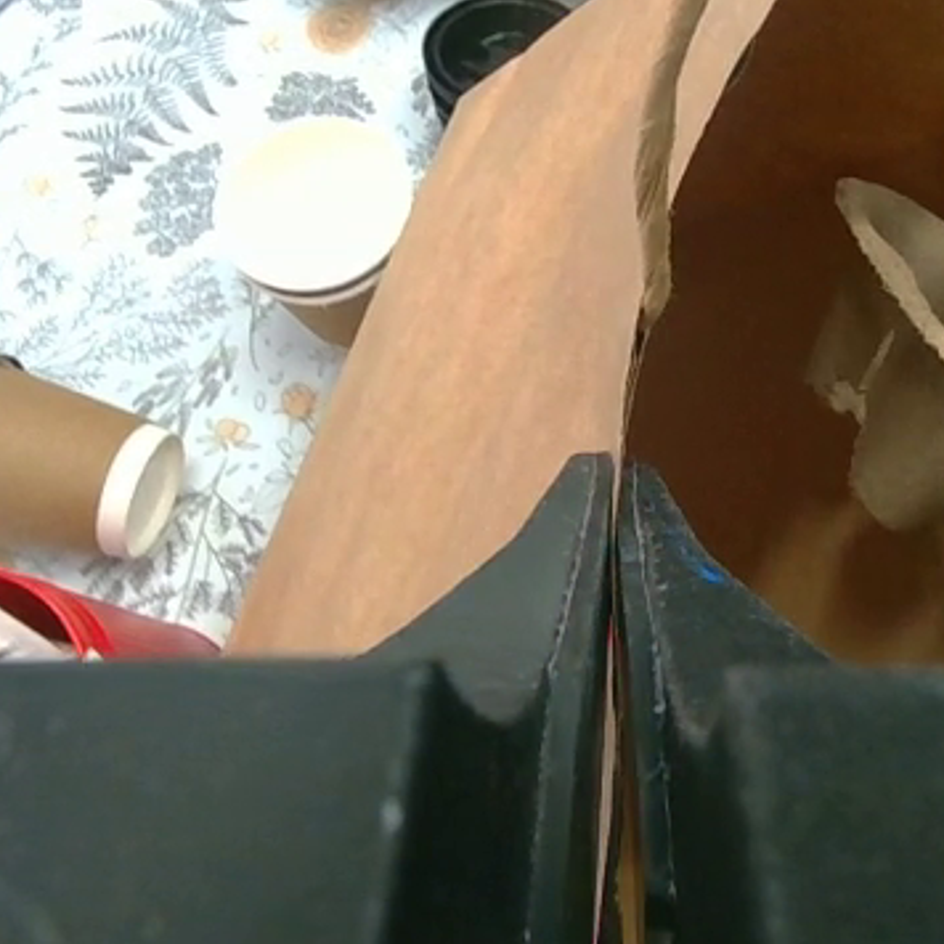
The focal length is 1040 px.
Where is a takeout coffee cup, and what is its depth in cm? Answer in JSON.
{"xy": [11, 457], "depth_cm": 44.5}
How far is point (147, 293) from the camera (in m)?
0.559
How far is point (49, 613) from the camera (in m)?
0.377
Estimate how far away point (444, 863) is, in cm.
3.6
